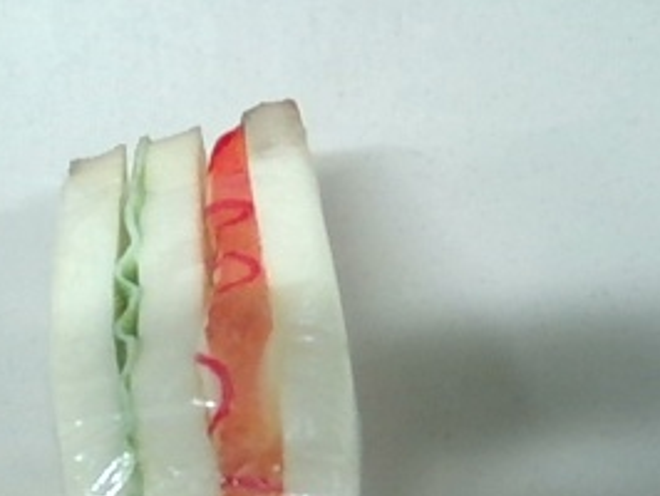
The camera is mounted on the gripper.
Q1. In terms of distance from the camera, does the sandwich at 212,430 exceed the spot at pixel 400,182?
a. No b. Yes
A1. a.

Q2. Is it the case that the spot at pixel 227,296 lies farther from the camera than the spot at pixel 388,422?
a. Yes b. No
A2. b.

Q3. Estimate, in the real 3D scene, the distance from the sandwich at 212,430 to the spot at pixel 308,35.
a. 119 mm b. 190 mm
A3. a.

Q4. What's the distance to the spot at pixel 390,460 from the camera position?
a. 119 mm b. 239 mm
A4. b.

